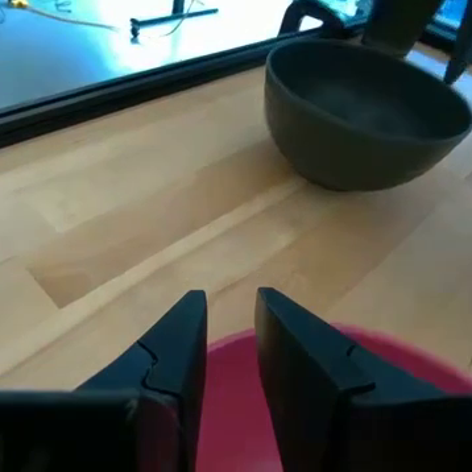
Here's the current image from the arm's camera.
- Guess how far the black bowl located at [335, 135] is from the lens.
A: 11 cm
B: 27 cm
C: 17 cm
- B
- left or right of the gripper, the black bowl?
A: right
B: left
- A
